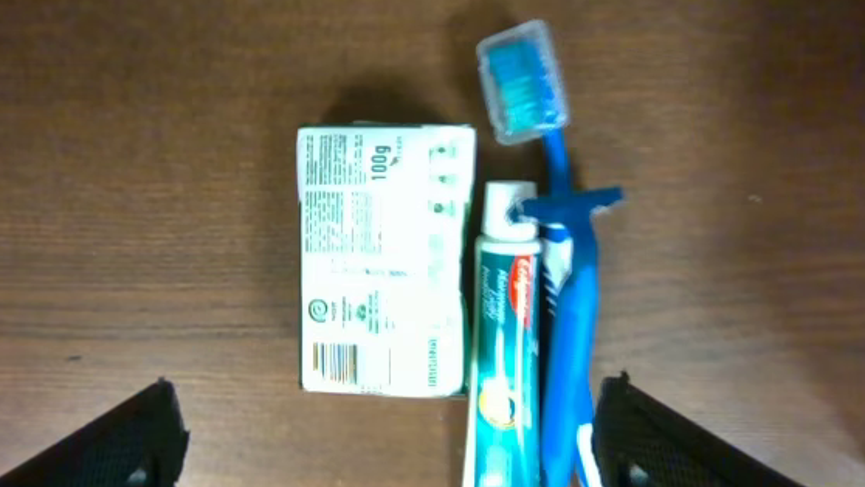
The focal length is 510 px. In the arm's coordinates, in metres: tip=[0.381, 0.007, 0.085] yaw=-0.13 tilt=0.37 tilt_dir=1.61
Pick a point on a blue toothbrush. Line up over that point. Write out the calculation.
Blue toothbrush: at (520, 73)
Spot straight below the gripper: (401, 319)
Offset right in the picture: about 0.037 m
Offset up in the picture: about 0.078 m
Picture right, in the arm's axes = (cos(yaw), sin(yaw)) = (cos(-0.13), sin(-0.13)) = (0.992, -0.130)
Picture up, in the arm's axes = (-sin(yaw), cos(yaw)) = (0.130, 0.992)
Move = offset right * picture right + offset up * picture up = 0.037 * (0.992, -0.130) + 0.078 * (0.130, 0.992) = (0.047, 0.073) m
Target = tip + move = (0.381, 0.007) + (0.047, 0.073) = (0.428, 0.080) m
Length of the move = sqrt(0.047^2 + 0.073^2) = 0.087 m
Lined up before the move (within 0.02 m)? 0.087 >= 0.02, so no
